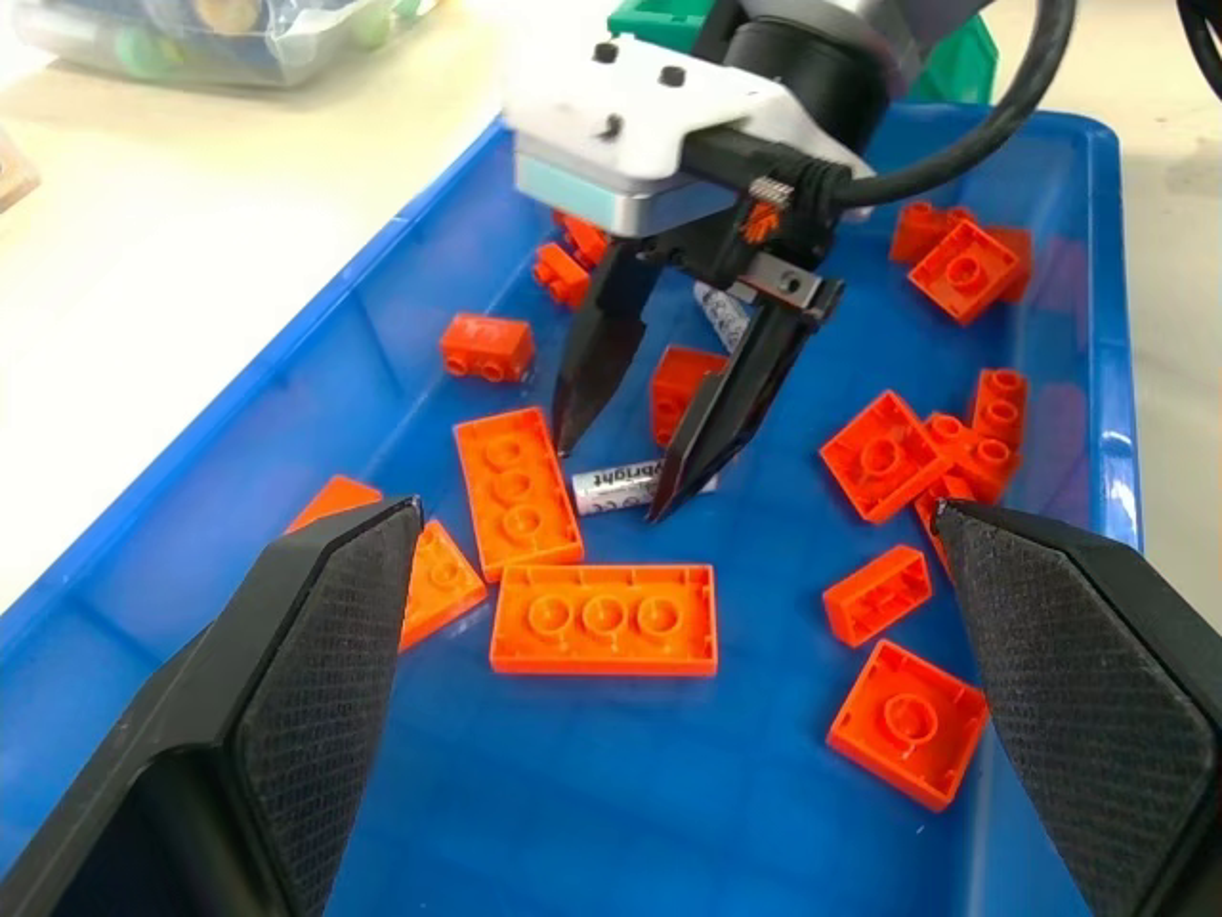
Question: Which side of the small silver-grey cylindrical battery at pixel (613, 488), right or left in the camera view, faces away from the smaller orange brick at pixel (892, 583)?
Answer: left

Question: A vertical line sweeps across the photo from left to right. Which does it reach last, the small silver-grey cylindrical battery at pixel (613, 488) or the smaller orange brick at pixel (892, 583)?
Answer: the smaller orange brick

